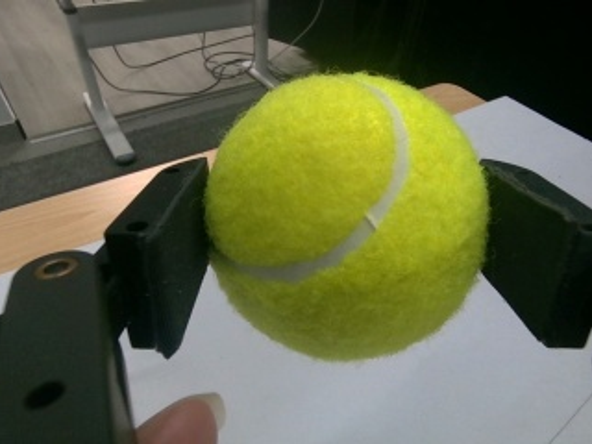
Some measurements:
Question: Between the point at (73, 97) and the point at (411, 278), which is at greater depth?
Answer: the point at (73, 97)

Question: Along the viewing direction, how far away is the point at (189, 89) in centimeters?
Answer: about 195.8 centimetres

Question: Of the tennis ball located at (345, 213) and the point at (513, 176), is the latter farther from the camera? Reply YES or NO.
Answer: YES

